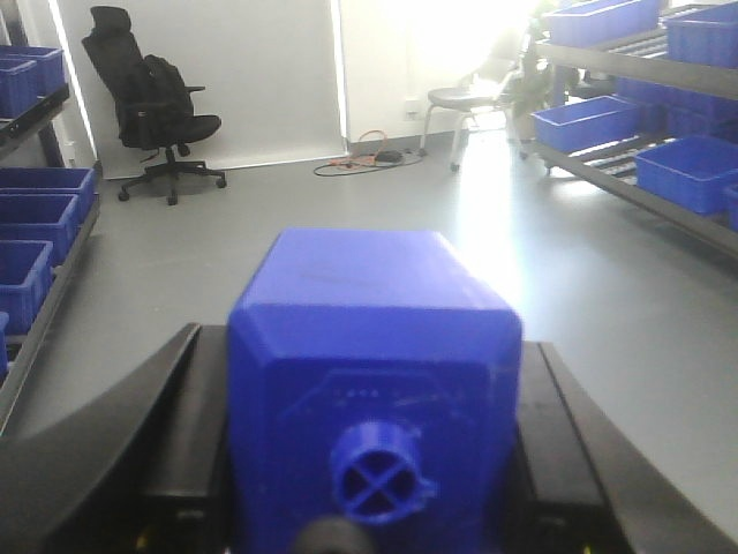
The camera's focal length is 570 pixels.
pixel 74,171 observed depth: 8.9 ft.
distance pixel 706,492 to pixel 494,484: 5.1 ft.
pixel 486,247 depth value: 8.4 ft.
